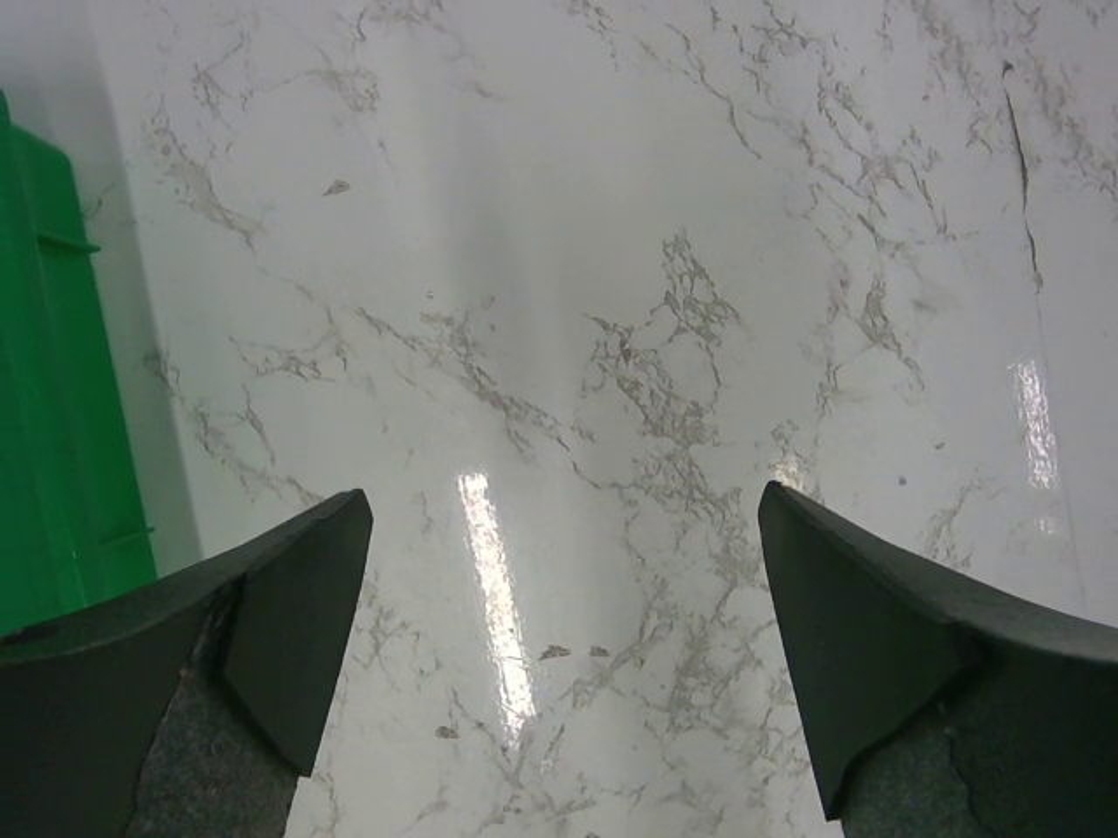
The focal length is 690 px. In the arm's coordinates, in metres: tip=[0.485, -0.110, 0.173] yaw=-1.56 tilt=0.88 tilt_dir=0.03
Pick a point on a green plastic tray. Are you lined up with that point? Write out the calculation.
Green plastic tray: at (75, 549)
Where the gripper would land if lowered straight down: (574, 464)
Offset right in the picture ~ -0.180 m
Offset up in the picture ~ -0.026 m
Picture right, in the arm's axes = (cos(yaw), sin(yaw)) = (cos(-1.56), sin(-1.56)) = (0.011, -1.000)
Picture up, in the arm's axes = (-sin(yaw), cos(yaw)) = (1.000, 0.011)
Move = offset right * picture right + offset up * picture up = -0.180 * (0.011, -1.000) + (-0.026) * (1.000, 0.011) = (-0.028, 0.180) m
Goal = tip + move = (0.485, -0.110) + (-0.028, 0.180) = (0.457, 0.070) m
Length of the move = sqrt((-0.028)**2 + 0.180**2) = 0.182 m
Lined up (within 0.02 m)? 0.182 >= 0.02, so no
